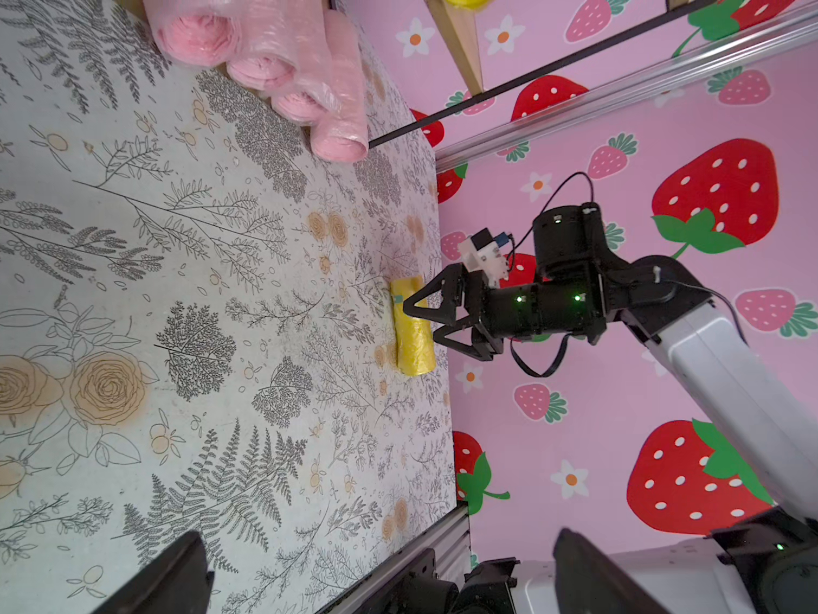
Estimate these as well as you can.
From the camera's view, the pink trash-bag roll at pixel x=196, y=28 is not on which side of the yellow roll at pixel x=417, y=356: left or right?
(A) right
(B) left
Answer: A
Would `dist(the yellow roll at pixel x=417, y=356) < dist(the pink trash-bag roll at pixel x=196, y=28)` evaluate to true, with dist measured from the camera?
(A) no
(B) yes
Answer: A
If a robot mixed up left and right and fetched what it thought was the right one of the yellow roll at pixel x=417, y=356 and the pink trash-bag roll at pixel x=196, y=28 in this image, which would it bring, the yellow roll at pixel x=417, y=356 or the pink trash-bag roll at pixel x=196, y=28?
(A) the yellow roll
(B) the pink trash-bag roll
Answer: B
Suppose a radar at the camera lens pinged once. Would the echo off the pink trash-bag roll at pixel x=196, y=28 arrive before the echo off the yellow roll at pixel x=417, y=356?
(A) no
(B) yes
Answer: B
